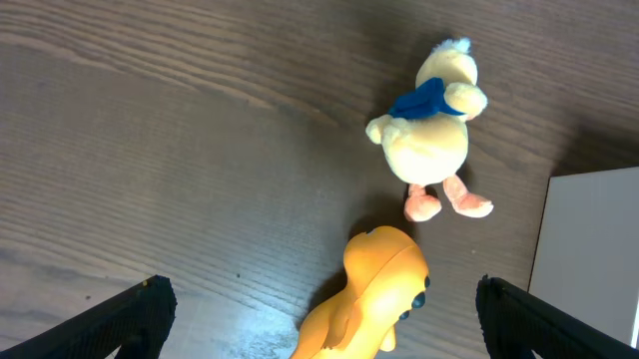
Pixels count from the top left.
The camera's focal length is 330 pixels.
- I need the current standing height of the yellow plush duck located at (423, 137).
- I'd say 76 millimetres.
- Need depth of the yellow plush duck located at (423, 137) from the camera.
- The yellow plush duck located at (423, 137) sits about 241 millimetres away.
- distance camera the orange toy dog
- Looks like 230 millimetres.
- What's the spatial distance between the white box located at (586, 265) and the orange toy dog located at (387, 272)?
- Close to 151 millimetres.
